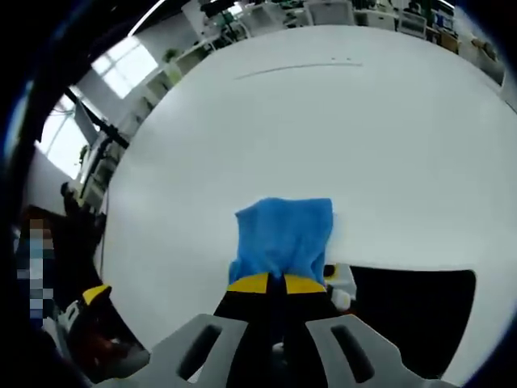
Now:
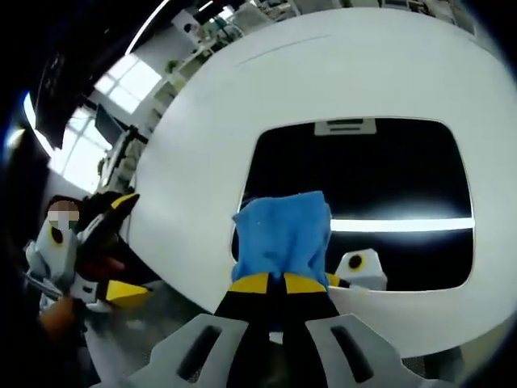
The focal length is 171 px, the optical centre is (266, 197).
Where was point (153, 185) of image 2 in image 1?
[124, 231]
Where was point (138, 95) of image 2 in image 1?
[131, 81]
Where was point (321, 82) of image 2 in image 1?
[360, 166]
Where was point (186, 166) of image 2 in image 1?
[159, 235]
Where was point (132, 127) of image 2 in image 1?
[111, 127]
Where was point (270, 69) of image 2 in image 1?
[281, 106]
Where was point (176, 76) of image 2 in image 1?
[172, 67]
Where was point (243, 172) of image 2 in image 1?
hidden
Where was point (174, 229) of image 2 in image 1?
[153, 313]
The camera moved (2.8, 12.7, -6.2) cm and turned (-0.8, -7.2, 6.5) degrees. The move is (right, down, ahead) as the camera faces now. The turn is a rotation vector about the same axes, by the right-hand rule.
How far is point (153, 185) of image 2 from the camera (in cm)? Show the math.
Match in image 1: (124, 231)
Lens distortion: too large to triangulate
Estimated depth ≈ 35.1 cm
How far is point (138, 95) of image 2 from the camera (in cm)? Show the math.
Match in image 1: (131, 81)
Lens distortion: too large to triangulate
Estimated depth ≈ 289.9 cm
